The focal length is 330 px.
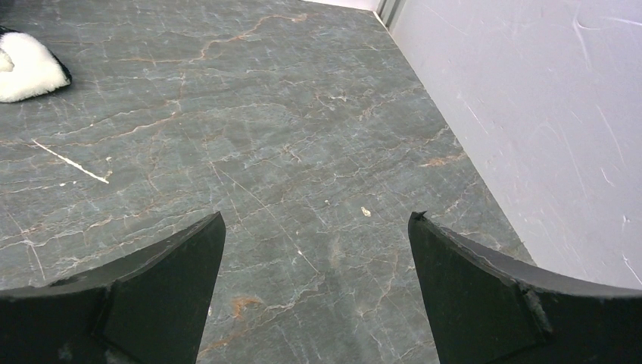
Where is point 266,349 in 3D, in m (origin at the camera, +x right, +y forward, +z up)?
(-0.032, 0.197, -0.101)

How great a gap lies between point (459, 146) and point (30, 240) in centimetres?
38.2

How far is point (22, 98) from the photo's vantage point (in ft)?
0.845

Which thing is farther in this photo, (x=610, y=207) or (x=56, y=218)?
(x=610, y=207)

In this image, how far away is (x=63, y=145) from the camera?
0.806 ft

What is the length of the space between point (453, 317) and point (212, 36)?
38.5 cm

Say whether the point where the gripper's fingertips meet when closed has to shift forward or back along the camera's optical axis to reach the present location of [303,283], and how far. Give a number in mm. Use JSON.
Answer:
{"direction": "forward", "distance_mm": 78}

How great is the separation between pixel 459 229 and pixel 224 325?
8.32 inches

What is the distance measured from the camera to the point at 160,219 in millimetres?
230

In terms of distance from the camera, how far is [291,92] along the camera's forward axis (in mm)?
350

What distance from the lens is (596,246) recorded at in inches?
10.93

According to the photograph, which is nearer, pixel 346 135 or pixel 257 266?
pixel 257 266

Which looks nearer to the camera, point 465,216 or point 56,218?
point 56,218

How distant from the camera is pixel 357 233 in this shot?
0.865 feet

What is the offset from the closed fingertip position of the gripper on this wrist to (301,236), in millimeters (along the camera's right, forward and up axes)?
(-12, 99, -24)

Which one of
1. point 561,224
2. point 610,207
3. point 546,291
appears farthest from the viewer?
point 561,224

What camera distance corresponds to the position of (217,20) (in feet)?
1.312

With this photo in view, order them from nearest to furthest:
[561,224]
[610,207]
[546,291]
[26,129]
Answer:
[546,291] < [26,129] < [610,207] < [561,224]

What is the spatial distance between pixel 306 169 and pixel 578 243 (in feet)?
0.828

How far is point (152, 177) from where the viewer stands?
0.815ft

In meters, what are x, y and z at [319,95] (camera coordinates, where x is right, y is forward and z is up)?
(0.000, 0.360, 0.096)

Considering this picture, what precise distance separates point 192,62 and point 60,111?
129 mm

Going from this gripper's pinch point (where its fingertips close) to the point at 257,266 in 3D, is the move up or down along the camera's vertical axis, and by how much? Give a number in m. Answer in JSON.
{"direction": "down", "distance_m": 0.041}

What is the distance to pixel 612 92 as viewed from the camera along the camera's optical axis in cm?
26.5

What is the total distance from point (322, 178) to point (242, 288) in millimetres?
117

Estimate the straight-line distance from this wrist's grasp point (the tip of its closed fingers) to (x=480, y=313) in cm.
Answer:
8.0

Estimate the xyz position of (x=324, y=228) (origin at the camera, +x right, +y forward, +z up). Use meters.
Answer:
(0.004, 0.258, -0.036)
